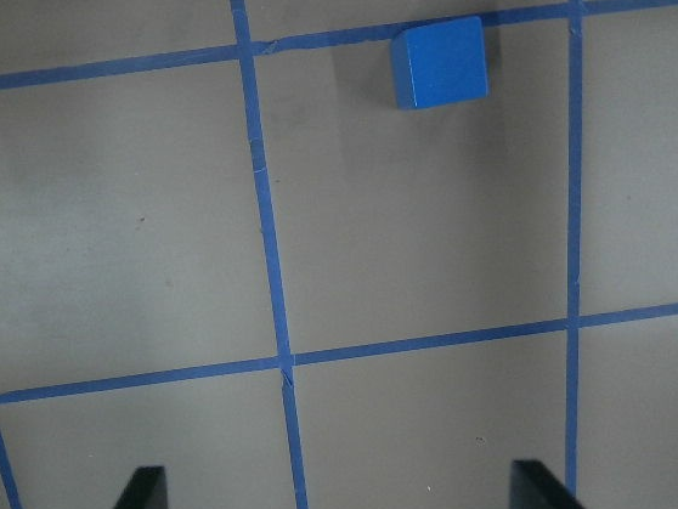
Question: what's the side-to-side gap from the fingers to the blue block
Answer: About 3 inches to the right, I think.

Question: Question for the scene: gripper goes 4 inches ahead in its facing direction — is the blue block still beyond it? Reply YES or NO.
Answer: YES

